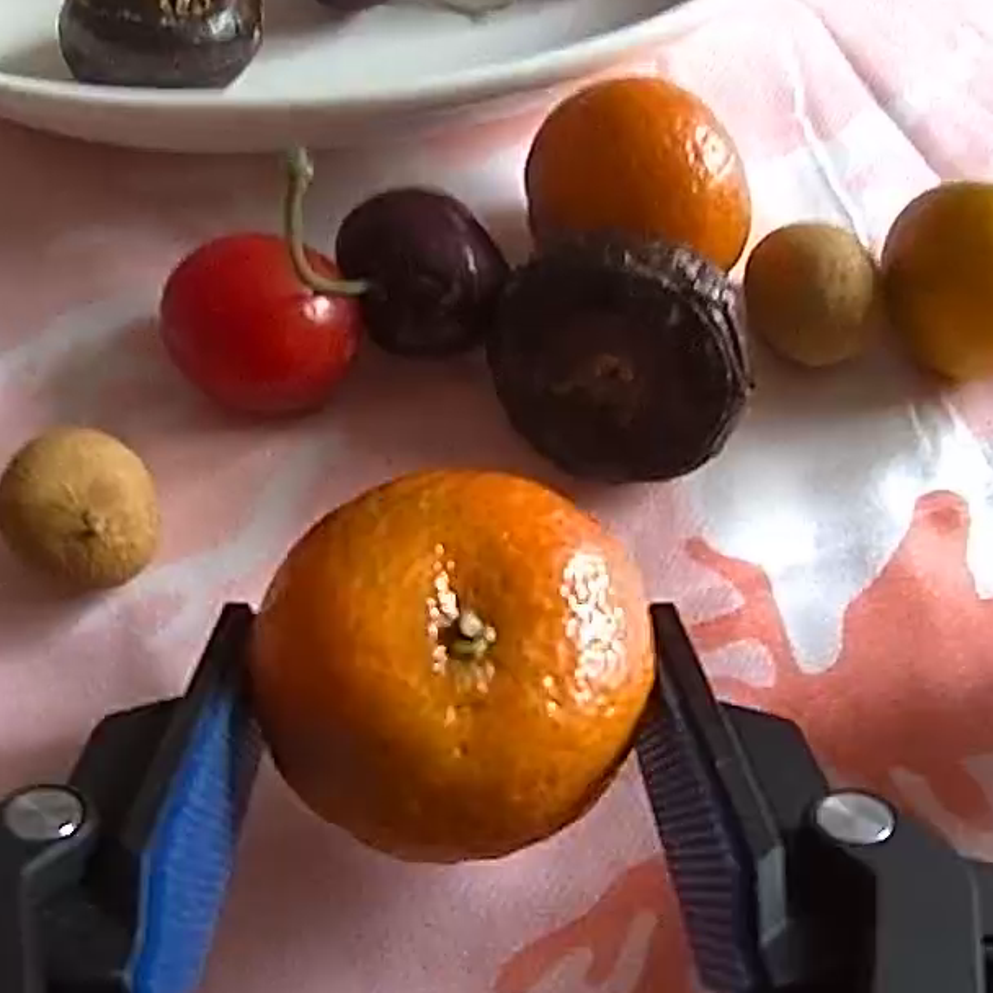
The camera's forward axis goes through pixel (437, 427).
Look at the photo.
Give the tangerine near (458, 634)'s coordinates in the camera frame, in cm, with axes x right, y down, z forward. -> (0.1, 2.6, 9.8)
